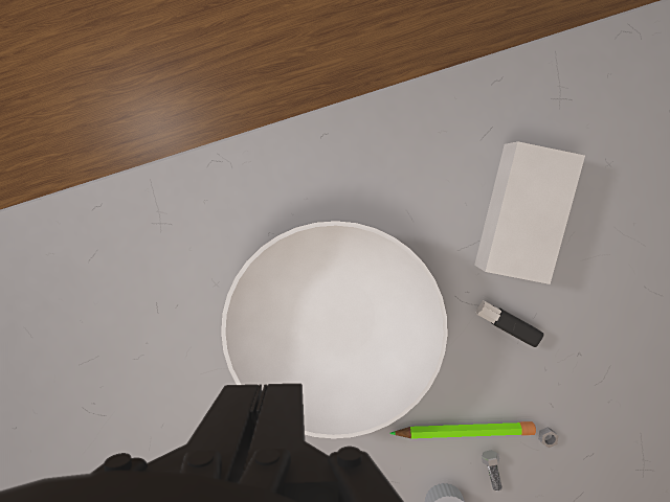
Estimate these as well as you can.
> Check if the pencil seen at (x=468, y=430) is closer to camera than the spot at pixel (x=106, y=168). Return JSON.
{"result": true}
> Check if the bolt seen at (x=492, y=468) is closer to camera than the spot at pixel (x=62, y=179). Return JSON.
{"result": true}
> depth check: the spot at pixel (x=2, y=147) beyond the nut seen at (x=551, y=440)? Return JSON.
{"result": true}
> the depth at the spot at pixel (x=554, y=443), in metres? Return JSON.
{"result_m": 0.386}
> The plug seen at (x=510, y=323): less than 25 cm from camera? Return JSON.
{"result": false}
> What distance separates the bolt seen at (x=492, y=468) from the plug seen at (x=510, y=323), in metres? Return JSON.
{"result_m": 0.123}
